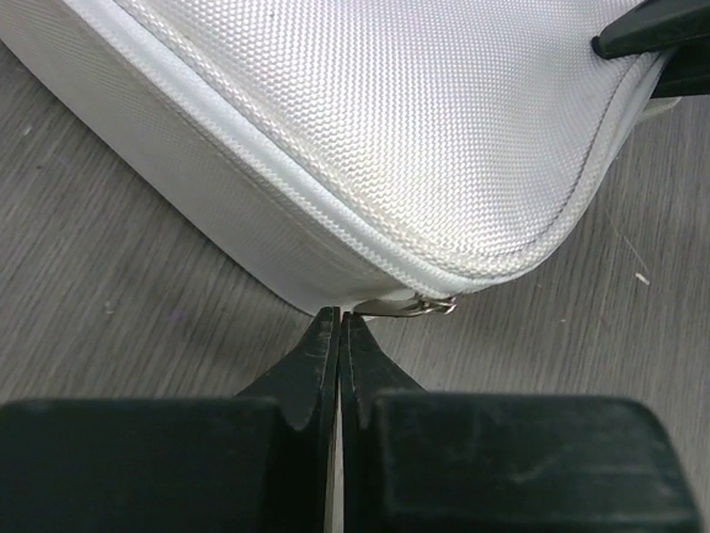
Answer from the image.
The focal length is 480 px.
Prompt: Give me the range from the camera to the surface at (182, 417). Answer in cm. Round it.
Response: 3 cm.

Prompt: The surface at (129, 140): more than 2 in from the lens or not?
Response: Yes.

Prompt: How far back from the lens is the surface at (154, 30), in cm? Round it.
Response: 11 cm.

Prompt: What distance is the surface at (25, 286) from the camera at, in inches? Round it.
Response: 7 in.

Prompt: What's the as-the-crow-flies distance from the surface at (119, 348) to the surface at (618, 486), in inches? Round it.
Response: 7 in.

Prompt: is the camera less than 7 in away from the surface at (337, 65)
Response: Yes.

